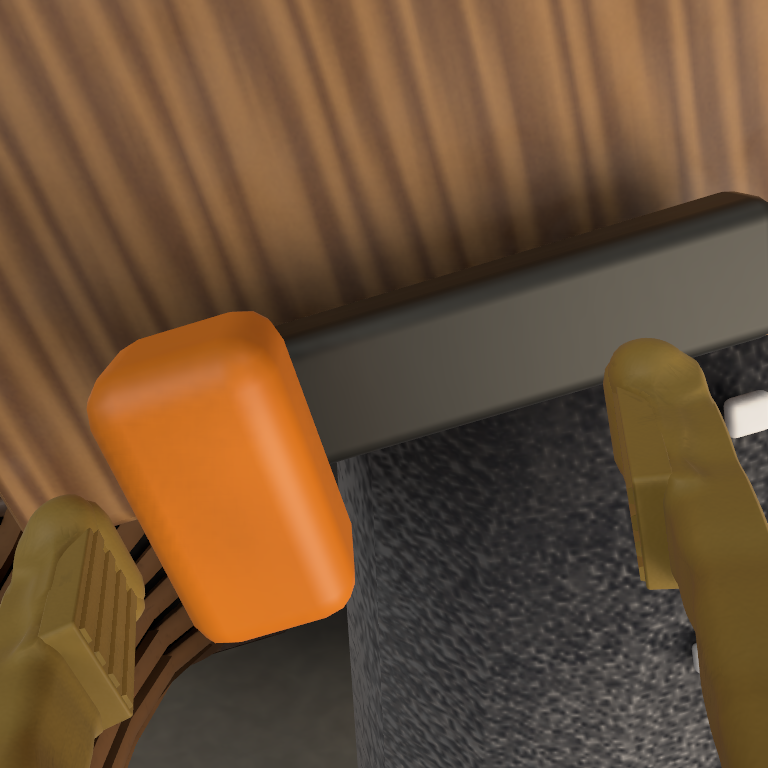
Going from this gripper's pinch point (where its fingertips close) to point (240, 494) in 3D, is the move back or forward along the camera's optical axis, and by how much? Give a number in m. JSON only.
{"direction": "forward", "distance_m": 0.031}

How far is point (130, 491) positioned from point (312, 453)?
4.7 centimetres

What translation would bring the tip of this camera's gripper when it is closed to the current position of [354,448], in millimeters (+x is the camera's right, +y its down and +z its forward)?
(-5, 3, 91)

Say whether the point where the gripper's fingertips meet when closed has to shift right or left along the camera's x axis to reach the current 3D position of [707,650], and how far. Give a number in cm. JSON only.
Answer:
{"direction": "right", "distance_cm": 3.9}

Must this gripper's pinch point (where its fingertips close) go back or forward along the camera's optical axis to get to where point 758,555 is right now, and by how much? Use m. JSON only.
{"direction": "back", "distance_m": 0.057}

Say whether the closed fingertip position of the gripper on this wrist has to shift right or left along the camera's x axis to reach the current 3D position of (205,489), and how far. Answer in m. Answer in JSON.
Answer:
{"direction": "left", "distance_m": 0.040}

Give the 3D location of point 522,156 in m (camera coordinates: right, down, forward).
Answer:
(0.050, -0.082, 0.236)

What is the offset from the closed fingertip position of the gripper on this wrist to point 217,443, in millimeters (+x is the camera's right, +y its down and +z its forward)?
(-36, -4, 25)

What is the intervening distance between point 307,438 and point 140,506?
1.79 inches

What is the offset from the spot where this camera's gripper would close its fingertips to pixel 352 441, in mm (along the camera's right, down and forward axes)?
(-6, 1, 89)

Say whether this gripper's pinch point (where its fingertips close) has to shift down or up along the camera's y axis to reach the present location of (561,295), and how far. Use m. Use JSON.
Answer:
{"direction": "up", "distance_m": 0.047}

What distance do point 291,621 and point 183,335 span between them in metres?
0.09

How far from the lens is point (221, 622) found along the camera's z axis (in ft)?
0.59

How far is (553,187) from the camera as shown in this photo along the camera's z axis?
9.48 inches

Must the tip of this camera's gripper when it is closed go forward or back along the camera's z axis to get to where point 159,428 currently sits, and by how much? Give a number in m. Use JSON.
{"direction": "forward", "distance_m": 0.022}

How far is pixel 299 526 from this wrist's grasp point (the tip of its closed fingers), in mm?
45

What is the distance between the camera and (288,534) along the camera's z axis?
0.17 m

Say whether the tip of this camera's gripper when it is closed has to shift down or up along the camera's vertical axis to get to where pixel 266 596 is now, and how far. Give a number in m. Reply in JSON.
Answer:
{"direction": "down", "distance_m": 0.039}

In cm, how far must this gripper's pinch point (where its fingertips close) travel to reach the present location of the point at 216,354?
4.9

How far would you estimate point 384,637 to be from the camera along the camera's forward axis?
480mm
